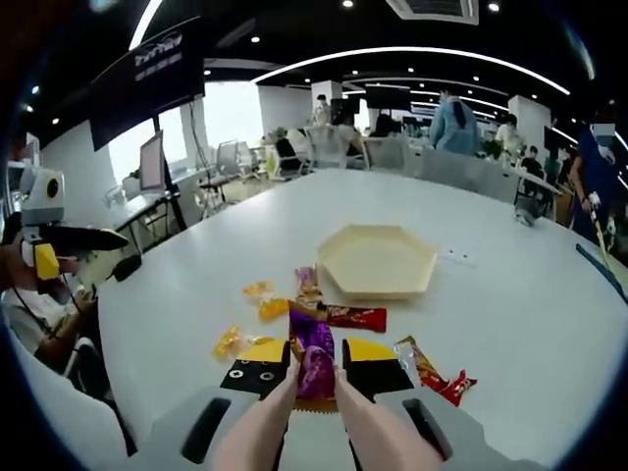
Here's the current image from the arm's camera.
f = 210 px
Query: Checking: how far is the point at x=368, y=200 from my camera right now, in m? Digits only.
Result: 0.641
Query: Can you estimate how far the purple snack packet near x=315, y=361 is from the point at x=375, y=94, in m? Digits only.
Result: 2.937
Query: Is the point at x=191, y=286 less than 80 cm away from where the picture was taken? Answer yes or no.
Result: yes
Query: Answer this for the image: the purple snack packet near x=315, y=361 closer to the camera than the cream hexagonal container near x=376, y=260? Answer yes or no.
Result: yes
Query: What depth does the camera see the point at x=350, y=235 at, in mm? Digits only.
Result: 420
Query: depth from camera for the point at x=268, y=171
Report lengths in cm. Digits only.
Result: 381.8
